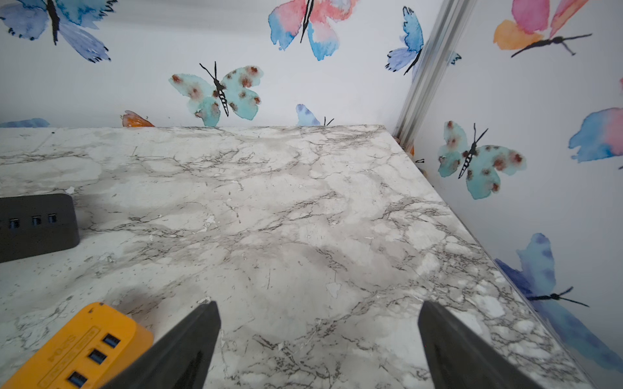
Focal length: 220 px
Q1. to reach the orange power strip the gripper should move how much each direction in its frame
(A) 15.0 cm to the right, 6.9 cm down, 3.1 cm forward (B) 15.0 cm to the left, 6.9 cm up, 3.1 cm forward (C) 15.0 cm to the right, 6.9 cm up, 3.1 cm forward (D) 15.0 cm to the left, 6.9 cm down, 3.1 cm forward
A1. D

